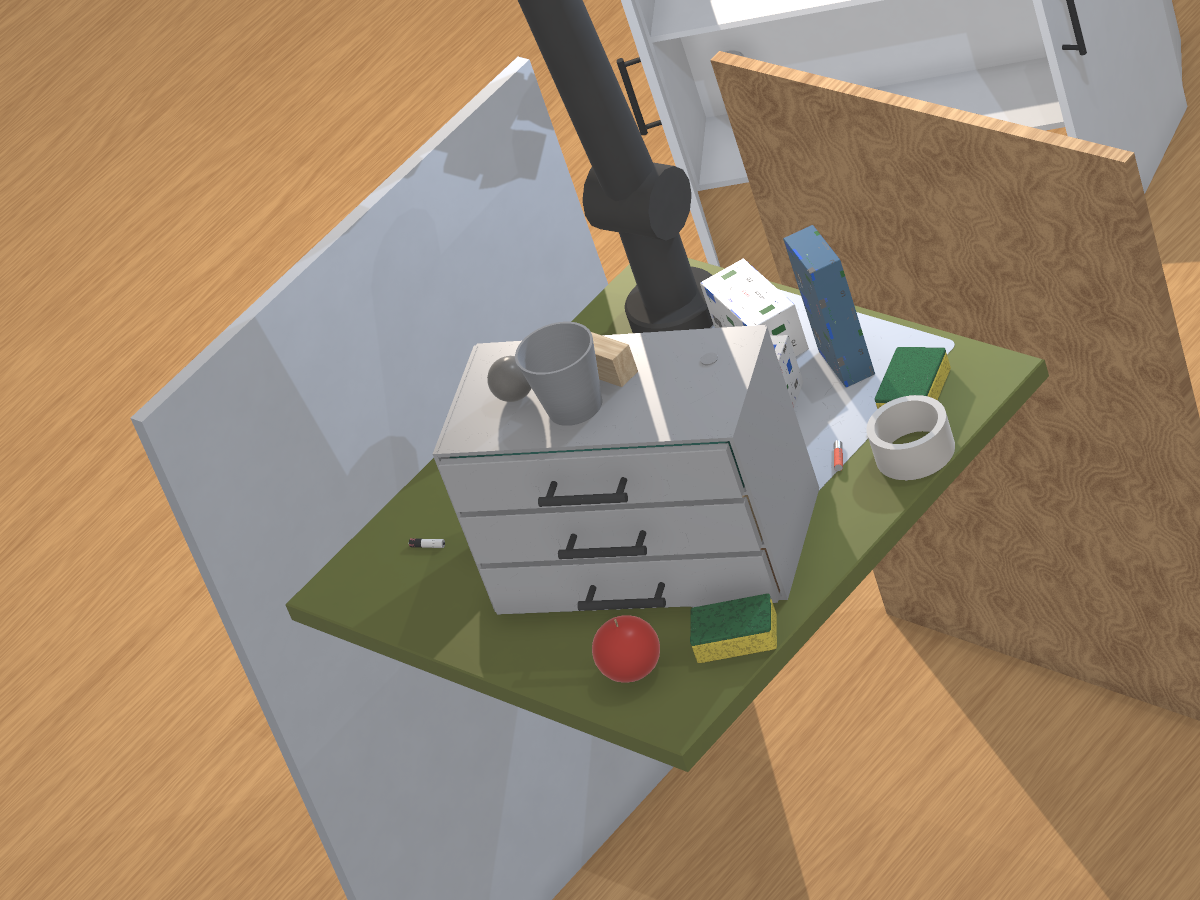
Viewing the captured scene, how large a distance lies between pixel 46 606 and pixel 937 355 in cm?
202.8

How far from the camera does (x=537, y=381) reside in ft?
15.710

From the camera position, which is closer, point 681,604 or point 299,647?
point 681,604

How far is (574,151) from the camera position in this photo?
283.10 inches

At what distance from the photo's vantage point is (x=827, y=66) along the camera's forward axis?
7052 millimetres

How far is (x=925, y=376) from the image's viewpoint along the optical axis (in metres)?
5.075

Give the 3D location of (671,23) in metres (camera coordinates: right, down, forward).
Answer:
(0.113, -0.677, 6.829)

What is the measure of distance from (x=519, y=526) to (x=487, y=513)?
4.0cm

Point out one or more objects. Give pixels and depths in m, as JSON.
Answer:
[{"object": "box", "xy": [829, 306], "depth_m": 5.078}, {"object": "ball", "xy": [507, 380], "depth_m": 4.862}]

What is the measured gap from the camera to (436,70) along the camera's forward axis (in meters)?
7.493

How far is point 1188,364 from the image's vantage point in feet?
20.798

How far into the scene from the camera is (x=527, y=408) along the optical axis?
16.016 ft

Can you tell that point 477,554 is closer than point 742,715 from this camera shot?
Yes

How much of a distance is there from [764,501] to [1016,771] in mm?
1102

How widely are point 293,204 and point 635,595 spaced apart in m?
2.507

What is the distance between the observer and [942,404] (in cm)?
508.0

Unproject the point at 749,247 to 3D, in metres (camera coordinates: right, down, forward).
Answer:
(0.238, -0.322, 6.854)

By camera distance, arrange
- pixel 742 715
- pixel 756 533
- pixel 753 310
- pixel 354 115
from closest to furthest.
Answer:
pixel 756 533, pixel 753 310, pixel 742 715, pixel 354 115
